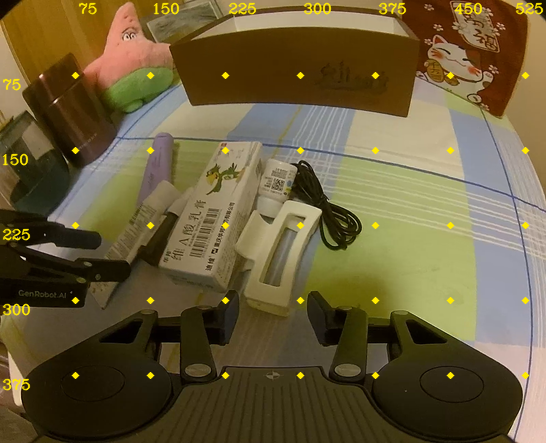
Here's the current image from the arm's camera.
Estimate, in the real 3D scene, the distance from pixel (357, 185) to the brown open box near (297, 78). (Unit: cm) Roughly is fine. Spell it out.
Eighteen centimetres
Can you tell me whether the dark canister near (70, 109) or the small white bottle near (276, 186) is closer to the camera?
The small white bottle
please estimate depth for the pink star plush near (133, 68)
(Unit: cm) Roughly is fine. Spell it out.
Thirty-four centimetres
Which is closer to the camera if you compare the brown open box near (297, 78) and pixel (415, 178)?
Pixel (415, 178)
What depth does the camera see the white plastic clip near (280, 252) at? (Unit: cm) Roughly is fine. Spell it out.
Nineteen centimetres
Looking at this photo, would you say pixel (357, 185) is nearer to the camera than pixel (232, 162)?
No
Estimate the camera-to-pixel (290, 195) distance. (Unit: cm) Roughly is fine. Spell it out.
Twenty-three centimetres
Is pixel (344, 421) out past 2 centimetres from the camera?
Yes
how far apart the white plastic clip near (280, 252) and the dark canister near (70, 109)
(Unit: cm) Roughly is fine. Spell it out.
Thirty-nine centimetres
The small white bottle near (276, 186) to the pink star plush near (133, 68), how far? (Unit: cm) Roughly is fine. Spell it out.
Thirty-nine centimetres
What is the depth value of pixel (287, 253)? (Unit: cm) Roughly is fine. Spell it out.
Nineteen centimetres
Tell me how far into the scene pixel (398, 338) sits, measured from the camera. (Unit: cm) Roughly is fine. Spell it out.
Seven centimetres
